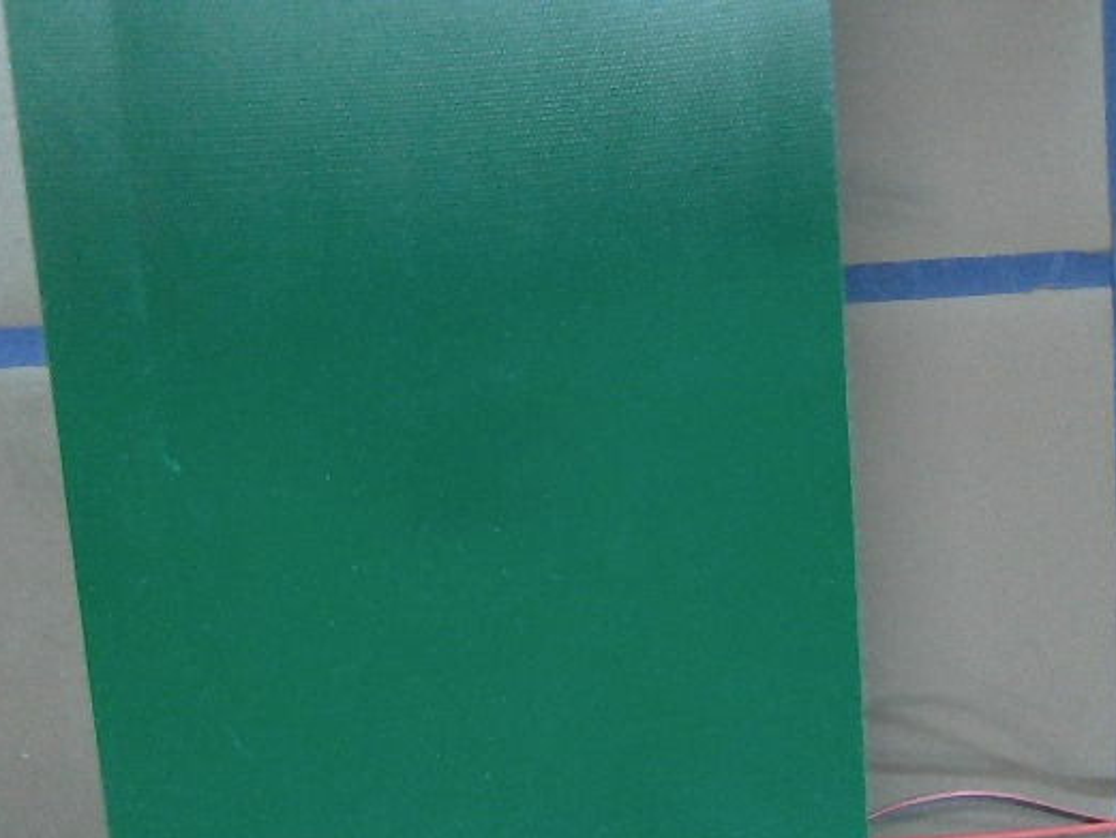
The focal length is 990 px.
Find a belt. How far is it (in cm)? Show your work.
Pixel: (453, 429)
Endpoints: (72, 530), (851, 495)
Size in pixels = √((851 − 72)² + (530 − 495)²) = 780 px
Real size ≈ 14.6 cm
Depth = focal length × real size / size in pixels = 990 × 14.6 / 780 = 18.5 cm
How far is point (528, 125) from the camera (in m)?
0.18
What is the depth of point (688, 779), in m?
0.20
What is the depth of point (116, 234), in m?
0.18
